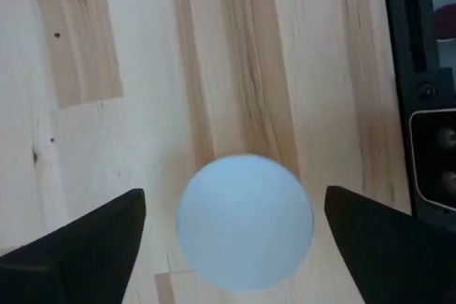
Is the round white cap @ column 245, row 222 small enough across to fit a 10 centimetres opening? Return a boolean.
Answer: true
